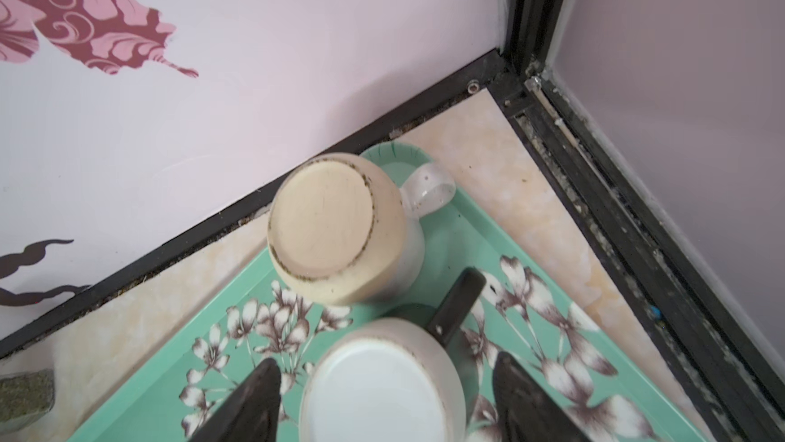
[request] Which half of the photo could you skip when looking for the part of the green tray at column 132, row 435, right or left?
[1] left
[2] right
[reply] 2
[request] Someone directly behind the camera, looking where it looks, wants to face the green tray at column 132, row 435. Should they turn left or right?
[1] right
[2] left
[reply] 2
